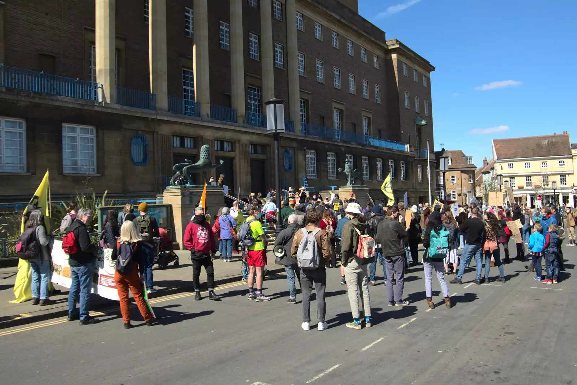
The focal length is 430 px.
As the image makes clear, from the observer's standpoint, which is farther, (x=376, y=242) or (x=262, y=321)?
(x=376, y=242)

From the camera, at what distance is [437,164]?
56.2 metres

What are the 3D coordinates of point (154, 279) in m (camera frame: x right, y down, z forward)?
(-3.35, 2.18, 10.90)

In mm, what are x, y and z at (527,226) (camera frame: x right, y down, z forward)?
(9041, 1301, 16422)

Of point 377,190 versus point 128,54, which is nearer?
point 128,54

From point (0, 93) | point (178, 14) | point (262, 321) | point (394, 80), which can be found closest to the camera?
point (262, 321)

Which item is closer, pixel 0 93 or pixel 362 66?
pixel 0 93

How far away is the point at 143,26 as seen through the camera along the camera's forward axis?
22.5 meters

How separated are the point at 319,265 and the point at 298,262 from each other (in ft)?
1.06

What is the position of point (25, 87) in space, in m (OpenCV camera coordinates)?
(-10.62, -4.23, 17.56)

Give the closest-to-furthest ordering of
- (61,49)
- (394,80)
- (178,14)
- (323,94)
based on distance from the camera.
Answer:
(61,49), (178,14), (323,94), (394,80)

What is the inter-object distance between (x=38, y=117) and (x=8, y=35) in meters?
3.65

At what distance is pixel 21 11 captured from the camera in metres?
17.9

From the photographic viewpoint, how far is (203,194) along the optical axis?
1437 centimetres

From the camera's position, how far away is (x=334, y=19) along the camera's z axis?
3744cm

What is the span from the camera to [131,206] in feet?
31.6

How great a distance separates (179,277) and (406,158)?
39853 mm

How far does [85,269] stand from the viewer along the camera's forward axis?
715cm

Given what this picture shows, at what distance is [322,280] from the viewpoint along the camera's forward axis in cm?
672

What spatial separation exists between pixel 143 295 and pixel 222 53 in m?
22.2

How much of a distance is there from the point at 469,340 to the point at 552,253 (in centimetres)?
541

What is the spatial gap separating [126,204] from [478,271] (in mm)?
8243

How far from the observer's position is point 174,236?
1641cm
